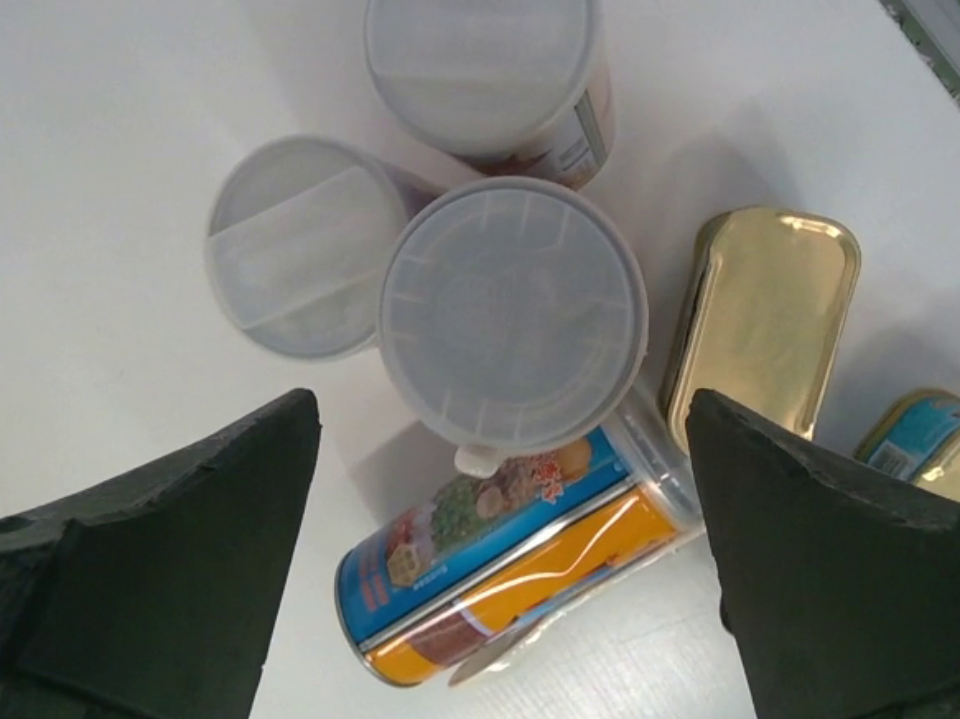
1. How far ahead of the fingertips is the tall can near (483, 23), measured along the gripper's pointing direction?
0.088 m.
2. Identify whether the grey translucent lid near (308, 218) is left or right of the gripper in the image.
Left.
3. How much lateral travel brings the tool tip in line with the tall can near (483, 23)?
0.004 m left.
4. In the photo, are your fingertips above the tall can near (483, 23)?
No.
